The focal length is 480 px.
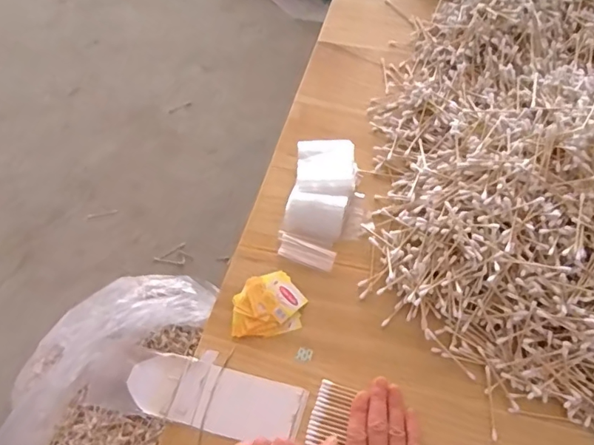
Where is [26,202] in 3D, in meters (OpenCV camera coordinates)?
(-0.674, -0.047, 1.244)

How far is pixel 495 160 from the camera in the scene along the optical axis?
0.502m

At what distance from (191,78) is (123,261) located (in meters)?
0.546

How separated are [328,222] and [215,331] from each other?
16.9 centimetres

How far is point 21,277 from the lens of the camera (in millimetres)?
1106

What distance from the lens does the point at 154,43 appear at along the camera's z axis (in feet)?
4.683

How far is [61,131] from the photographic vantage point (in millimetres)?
1389

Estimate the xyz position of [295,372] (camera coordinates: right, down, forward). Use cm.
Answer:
(-0.1, 15.2, 47.9)

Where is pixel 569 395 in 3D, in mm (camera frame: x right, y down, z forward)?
(253, 160, 422)

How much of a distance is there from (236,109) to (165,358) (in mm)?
889

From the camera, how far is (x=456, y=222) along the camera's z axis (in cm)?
48.4

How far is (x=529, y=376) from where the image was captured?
1.434ft

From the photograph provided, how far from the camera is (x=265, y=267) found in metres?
0.533

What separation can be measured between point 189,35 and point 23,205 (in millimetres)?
643

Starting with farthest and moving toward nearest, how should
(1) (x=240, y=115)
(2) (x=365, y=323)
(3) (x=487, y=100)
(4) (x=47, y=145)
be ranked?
(4) (x=47, y=145), (1) (x=240, y=115), (3) (x=487, y=100), (2) (x=365, y=323)

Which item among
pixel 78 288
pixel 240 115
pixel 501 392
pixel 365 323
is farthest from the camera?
pixel 240 115

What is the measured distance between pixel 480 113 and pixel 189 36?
3.519ft

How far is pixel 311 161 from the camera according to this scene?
0.565 meters

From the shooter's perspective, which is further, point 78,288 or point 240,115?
point 240,115

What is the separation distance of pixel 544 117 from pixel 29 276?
3.530 ft

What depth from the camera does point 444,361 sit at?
46.1cm

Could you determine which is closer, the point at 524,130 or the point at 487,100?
the point at 524,130

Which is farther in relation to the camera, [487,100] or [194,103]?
[194,103]
